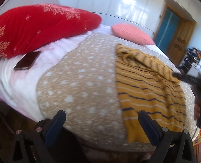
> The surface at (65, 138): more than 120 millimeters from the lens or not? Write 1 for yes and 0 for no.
1
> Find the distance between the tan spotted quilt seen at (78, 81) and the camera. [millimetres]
approx. 213 millimeters
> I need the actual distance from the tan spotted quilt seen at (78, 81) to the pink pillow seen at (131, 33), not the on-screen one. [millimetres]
approx. 651 millimeters
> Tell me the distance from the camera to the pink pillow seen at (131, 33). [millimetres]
approx. 615 millimeters
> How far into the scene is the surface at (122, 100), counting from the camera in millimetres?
approx. 191 millimeters
